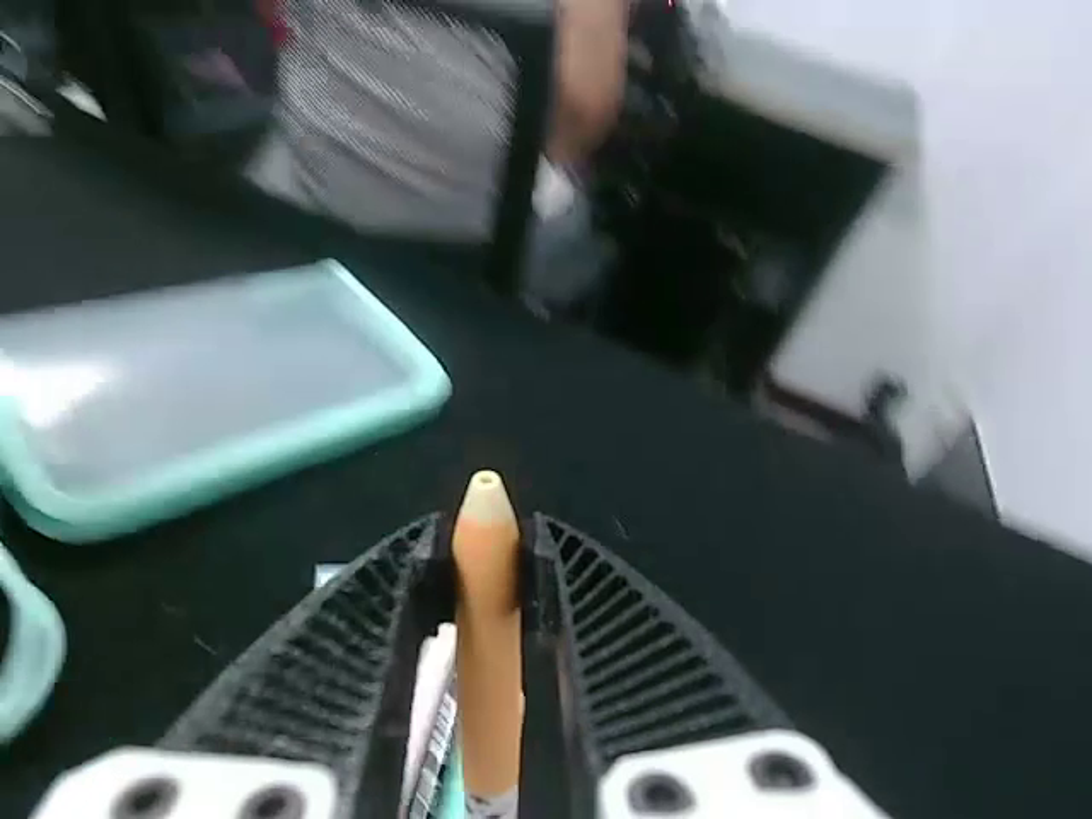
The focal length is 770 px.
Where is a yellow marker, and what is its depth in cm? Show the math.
Location: (487, 529)
Endpoints: (458, 639), (519, 637)
Size in pixels = √((519 - 458)² + (639 - 637)²) = 61 px
True size ≈ 1.1 cm
Distance = focal length · true size / size in pixels = 770 · 1.1 / 61 = 13.9 cm
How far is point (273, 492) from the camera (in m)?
0.34
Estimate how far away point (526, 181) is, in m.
0.66
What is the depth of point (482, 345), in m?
0.45
